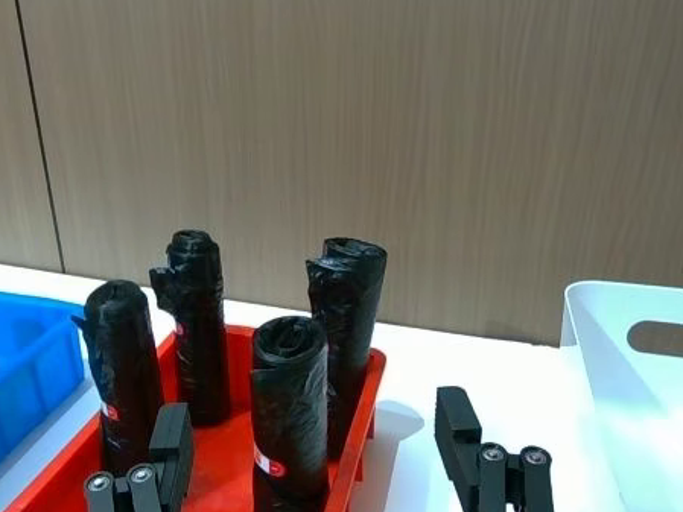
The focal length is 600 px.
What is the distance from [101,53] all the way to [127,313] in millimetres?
392

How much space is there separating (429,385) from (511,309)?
0.12 m

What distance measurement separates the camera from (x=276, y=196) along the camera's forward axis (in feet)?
2.07

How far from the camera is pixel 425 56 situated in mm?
538

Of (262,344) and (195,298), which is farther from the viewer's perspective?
(195,298)

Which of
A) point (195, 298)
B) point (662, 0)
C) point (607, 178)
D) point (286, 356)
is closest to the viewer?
point (286, 356)

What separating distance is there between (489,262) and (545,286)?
0.06m

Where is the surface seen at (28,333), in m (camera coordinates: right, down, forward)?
(-0.293, 0.073, 0.544)

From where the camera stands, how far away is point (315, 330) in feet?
1.07

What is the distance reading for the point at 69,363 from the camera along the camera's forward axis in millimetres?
519

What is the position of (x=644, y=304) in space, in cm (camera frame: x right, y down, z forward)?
(23.7, 3.8, 48.8)

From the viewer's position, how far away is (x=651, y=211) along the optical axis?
0.55m

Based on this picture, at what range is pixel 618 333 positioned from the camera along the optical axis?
50.1cm

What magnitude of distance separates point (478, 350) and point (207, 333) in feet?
0.94

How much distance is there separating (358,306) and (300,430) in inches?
4.73

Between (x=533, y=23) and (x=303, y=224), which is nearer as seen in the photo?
(x=533, y=23)

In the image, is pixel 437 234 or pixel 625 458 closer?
pixel 625 458

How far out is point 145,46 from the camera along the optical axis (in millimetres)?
597

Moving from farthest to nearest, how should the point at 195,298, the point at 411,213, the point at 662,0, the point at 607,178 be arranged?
the point at 411,213 → the point at 607,178 → the point at 662,0 → the point at 195,298

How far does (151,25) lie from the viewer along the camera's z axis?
0.59m

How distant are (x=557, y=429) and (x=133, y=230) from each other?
1.612 ft

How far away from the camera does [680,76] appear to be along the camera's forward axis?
0.50m

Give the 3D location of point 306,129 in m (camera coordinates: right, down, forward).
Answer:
(-0.035, -0.126, 0.592)
